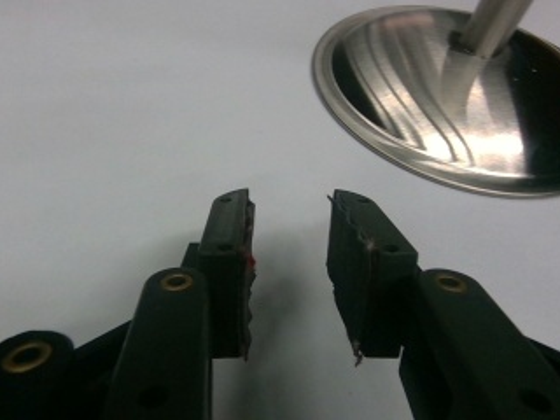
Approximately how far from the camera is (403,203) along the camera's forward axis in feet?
0.476

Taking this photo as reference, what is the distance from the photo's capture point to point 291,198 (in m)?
0.142

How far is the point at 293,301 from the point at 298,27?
0.539 feet

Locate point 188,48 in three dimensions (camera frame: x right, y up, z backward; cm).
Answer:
(-4.8, 8.4, -19.5)

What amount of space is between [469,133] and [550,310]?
7.5 cm

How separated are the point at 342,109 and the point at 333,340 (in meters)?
0.102

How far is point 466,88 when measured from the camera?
180 millimetres

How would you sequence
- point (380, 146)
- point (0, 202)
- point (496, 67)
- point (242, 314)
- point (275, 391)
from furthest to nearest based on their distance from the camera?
1. point (496, 67)
2. point (380, 146)
3. point (0, 202)
4. point (275, 391)
5. point (242, 314)

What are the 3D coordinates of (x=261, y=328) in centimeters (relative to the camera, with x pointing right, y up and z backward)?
(-0.6, -3.5, -11.2)

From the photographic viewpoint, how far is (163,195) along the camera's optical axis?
13.7cm

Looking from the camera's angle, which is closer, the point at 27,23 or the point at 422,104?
the point at 422,104

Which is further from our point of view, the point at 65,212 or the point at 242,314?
the point at 65,212

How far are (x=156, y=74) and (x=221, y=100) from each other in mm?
37

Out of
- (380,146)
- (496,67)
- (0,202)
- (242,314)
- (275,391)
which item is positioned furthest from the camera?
(496,67)

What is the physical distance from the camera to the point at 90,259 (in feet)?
0.389

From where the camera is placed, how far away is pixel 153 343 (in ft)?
0.173

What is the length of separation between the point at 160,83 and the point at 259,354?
13.2cm

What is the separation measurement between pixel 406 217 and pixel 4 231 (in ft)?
0.459

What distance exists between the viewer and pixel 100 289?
0.113m

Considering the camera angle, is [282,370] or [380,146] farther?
[380,146]

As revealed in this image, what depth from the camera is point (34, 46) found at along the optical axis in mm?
186

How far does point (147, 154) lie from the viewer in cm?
14.8

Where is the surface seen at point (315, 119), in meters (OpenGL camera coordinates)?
(0.016, 0.040, -0.170)
